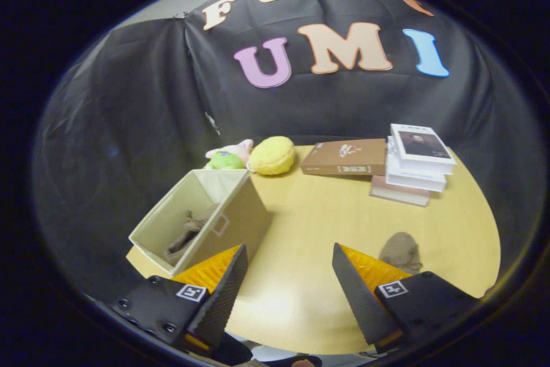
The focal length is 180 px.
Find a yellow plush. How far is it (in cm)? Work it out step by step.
Location: (272, 156)
Endpoints: (250, 155), (295, 155)
Apparent size = 295 - 250 = 45 px
Real size ≈ 15.5 cm
Depth = focal length × real size / apparent size = 180 × 15.5 / 45 = 62.0 cm
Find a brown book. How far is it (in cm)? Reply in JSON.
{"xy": [348, 156], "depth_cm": 51.4}
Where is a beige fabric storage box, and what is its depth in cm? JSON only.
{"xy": [236, 226], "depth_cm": 31.2}
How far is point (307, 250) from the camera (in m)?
0.359
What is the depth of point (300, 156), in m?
0.683
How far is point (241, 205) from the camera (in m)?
0.331
